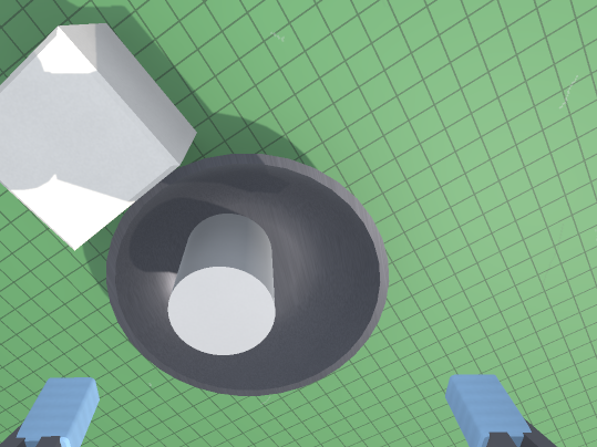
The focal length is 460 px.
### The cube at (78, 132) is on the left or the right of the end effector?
Left

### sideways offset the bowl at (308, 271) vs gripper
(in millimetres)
Right by 16 millimetres

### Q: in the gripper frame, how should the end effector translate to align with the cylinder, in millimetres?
Left by 13 millimetres, up by 4 millimetres

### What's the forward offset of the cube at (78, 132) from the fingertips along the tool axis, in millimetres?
Around 39 millimetres

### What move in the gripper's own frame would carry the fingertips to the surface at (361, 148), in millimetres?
Right by 32 millimetres, up by 33 millimetres, forward by 79 millimetres

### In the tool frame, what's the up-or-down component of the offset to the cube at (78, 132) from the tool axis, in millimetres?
Up by 47 millimetres

